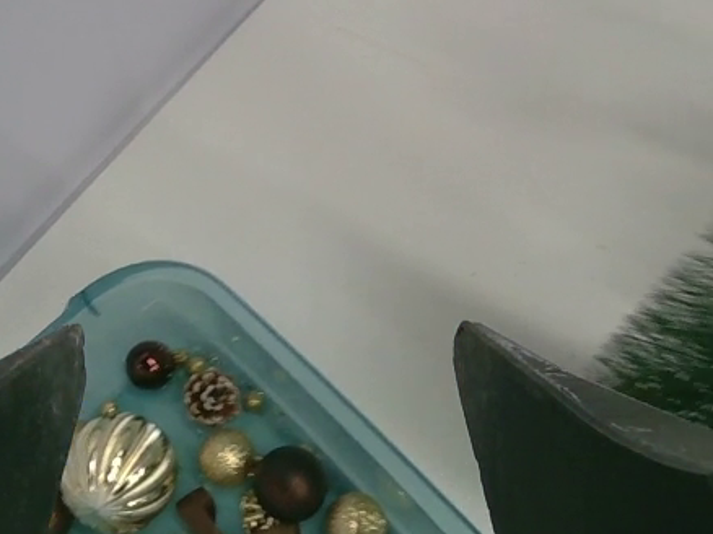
**Question:** Is the gold glitter ball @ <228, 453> small enough across to fit between gripper fingers set to 0.02 m?
**Answer:** No.

**Question:** which way does the dark brown ball ornament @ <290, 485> need to move to get to the tray @ <174, 305>? left or right?
**Answer:** Left.

**Question:** which direction does the pinecone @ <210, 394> have to move sideways to be centered in the pic?
**Answer:** Right.

**Question:** In this photo, which way must the dark brown ball ornament travel vertically to reach the tray @ <174, 305>: up or down?
**Answer:** Up.

**Question:** To get the pinecone to the dark brown ball ornament, which way does it have to go in the frame: down or up?
**Answer:** Down.

**Question:** Is the 0.06 m opening of the gripper too small for the pinecone?
**Answer:** No.

**Question:** Which direction on screen, down or up, brings the gold glitter ball to the tray @ <174, 305>?
**Answer:** Up.

